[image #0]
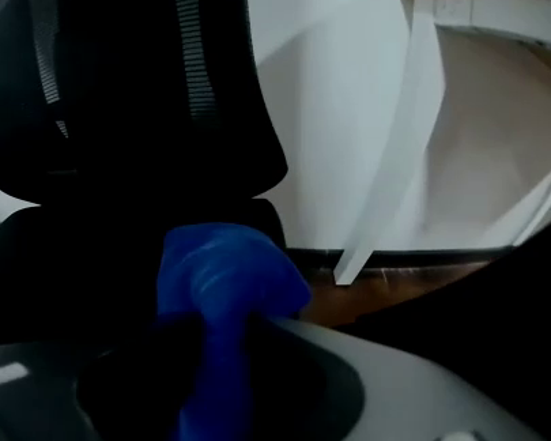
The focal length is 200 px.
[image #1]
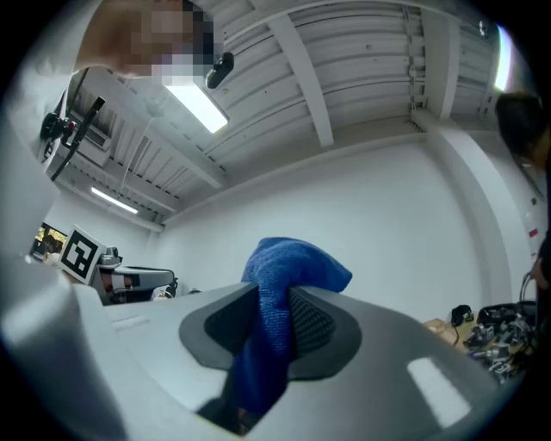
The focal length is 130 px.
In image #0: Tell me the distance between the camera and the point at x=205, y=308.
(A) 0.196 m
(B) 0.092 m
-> (B)
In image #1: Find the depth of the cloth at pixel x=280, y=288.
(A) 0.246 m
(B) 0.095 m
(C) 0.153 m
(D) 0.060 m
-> (B)
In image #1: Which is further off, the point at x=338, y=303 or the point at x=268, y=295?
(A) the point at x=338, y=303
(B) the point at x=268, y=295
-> (B)
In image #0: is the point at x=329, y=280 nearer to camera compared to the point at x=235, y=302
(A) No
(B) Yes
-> (A)
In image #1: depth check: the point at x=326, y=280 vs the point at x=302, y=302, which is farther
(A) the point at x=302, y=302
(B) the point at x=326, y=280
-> (B)
